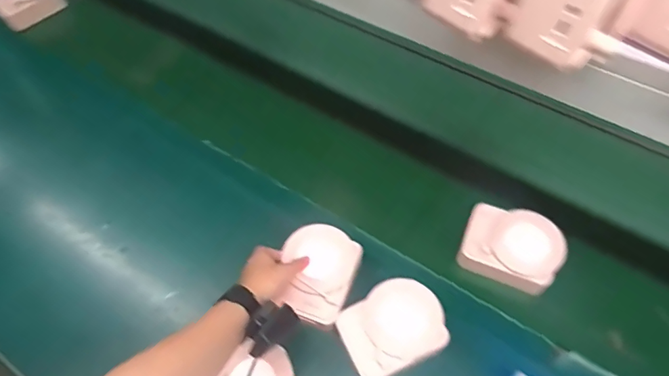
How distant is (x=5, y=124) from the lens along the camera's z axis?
1.163 meters

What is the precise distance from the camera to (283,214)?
36.36 inches

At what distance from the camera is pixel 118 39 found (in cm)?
121.1

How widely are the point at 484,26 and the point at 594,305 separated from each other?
68.0cm

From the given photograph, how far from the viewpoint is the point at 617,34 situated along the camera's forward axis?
28.4 centimetres

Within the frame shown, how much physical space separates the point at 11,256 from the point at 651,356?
146.3 cm

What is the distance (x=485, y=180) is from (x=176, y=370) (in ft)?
2.253

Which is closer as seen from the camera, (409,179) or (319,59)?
(319,59)

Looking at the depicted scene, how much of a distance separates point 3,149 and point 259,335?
1.032 m

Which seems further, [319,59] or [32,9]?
[32,9]

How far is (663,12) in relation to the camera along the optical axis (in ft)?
0.890

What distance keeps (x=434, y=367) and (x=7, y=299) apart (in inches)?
48.58

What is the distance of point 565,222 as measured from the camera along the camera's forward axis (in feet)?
2.828

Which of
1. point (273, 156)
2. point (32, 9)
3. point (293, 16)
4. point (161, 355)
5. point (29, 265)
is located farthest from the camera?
point (29, 265)

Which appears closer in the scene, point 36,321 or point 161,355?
point 161,355

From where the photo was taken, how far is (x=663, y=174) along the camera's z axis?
0.793m

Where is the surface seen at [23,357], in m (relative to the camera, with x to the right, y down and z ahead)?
(-0.907, 0.494, 1.392)

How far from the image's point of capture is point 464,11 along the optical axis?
0.980 feet

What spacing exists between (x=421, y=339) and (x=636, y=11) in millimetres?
464

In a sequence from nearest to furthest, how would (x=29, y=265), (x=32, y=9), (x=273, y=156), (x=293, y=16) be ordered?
(x=293, y=16), (x=273, y=156), (x=32, y=9), (x=29, y=265)

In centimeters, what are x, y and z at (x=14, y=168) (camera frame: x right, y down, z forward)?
(-79.0, -4.8, 117.9)

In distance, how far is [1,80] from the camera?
3.638ft

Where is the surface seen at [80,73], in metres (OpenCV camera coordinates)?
(-0.629, -0.284, 1.184)
